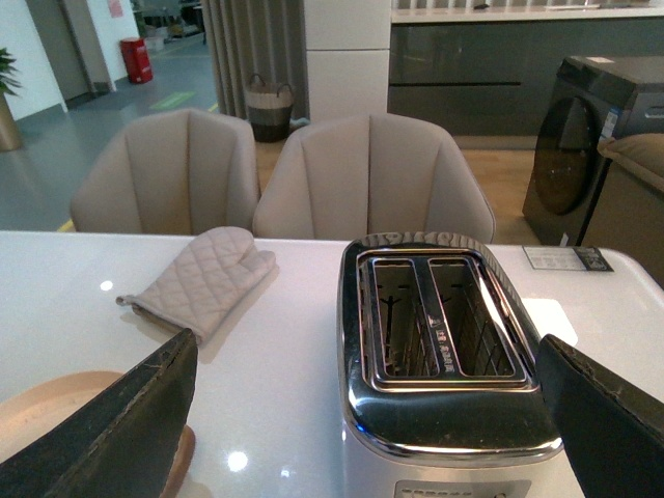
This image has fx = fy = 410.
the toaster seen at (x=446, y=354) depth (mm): 300
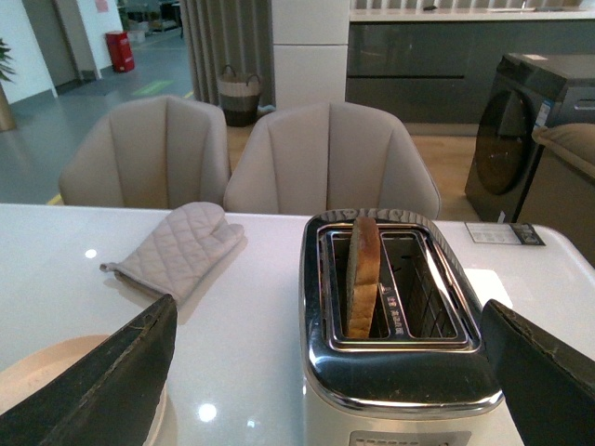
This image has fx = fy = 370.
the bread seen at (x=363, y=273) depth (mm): 297
